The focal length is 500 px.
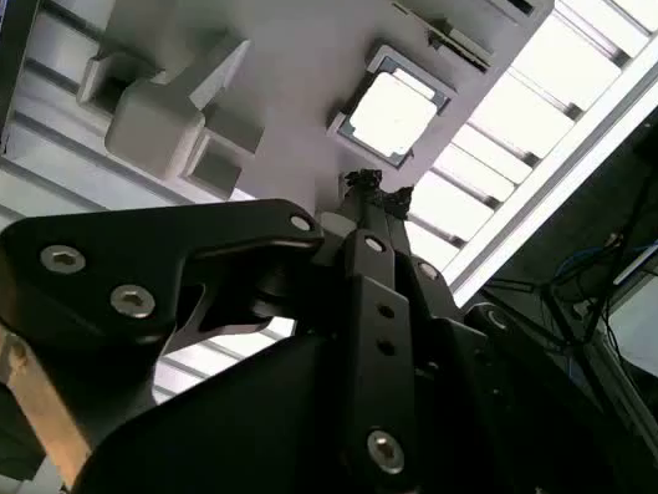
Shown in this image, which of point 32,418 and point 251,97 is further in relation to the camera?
point 251,97

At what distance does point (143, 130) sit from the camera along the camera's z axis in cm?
18.1

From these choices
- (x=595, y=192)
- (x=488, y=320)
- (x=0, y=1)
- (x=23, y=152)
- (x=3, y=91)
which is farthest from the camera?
(x=595, y=192)

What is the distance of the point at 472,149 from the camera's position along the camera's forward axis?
1.102 ft

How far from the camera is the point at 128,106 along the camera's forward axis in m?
0.176

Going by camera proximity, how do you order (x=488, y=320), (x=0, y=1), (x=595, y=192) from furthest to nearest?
(x=595, y=192)
(x=0, y=1)
(x=488, y=320)

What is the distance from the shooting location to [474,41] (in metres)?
0.291

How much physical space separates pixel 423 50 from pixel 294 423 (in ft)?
0.897

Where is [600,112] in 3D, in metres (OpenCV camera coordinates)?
(0.178, -0.088, 0.320)

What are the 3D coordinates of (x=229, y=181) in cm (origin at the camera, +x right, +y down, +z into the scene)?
(-6.4, -4.3, 32.0)

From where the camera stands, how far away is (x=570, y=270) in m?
1.305

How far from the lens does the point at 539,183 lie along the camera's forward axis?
0.347m

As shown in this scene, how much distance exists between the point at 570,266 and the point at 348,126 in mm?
1202

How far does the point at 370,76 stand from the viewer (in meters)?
0.304

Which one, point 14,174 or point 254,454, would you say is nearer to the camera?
point 254,454

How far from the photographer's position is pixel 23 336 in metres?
0.073

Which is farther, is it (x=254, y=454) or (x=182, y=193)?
(x=182, y=193)

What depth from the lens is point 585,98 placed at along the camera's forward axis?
31.5 cm

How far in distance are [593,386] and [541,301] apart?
12.32 inches

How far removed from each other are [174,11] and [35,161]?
15.3cm

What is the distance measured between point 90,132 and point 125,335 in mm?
312

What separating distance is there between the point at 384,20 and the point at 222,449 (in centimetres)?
27.8

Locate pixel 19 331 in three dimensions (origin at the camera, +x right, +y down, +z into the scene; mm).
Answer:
(-46, 13, 73)
